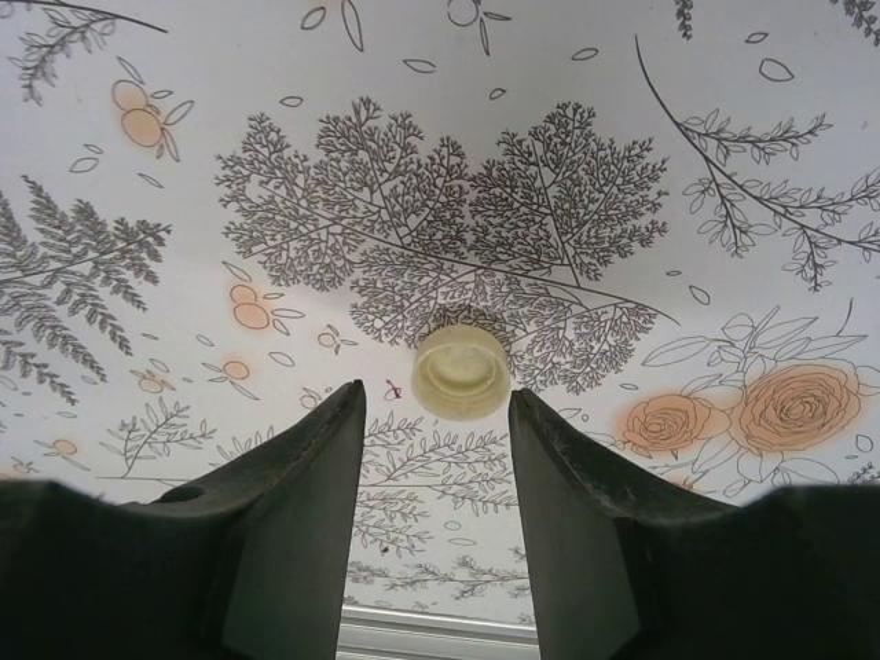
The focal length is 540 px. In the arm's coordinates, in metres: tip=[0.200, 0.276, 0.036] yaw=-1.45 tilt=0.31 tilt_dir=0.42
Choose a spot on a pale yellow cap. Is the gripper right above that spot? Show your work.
Pale yellow cap: at (461, 373)
Where the gripper would land: (443, 353)
Offset right in the picture ≈ 0.005 m
Offset up in the picture ≈ -0.008 m
Picture right, in the arm's axes = (cos(yaw), sin(yaw)) = (cos(-1.45), sin(-1.45)) = (0.121, -0.993)
Picture up, in the arm's axes = (-sin(yaw), cos(yaw)) = (0.993, 0.121)
Move = offset right × picture right + offset up × picture up = 0.005 × (0.121, -0.993) + (-0.008) × (0.993, 0.121) = (-0.007, -0.006) m
Target = tip + move = (0.200, 0.276) + (-0.007, -0.006) = (0.193, 0.270) m
Distance to move = √((-0.007)² + (-0.006)²) = 0.009 m
Lined up (within 0.02 m)? 0.009 < 0.02, so yes
